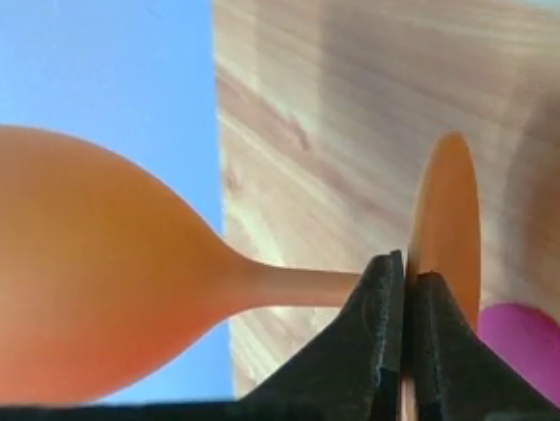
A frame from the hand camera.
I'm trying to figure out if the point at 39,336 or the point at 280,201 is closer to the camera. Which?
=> point at 39,336
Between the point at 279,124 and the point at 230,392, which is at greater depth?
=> point at 230,392
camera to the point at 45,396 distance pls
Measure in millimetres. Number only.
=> 167
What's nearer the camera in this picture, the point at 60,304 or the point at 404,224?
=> point at 60,304
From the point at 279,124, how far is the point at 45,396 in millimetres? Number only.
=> 201
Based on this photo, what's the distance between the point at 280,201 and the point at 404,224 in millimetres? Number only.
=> 112
